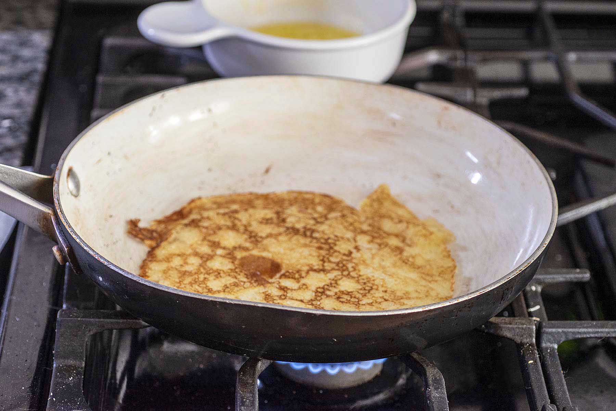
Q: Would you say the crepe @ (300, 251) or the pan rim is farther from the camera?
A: crepe
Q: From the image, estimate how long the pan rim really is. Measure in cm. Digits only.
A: 23.5
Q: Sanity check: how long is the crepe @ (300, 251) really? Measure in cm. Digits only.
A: 18.8
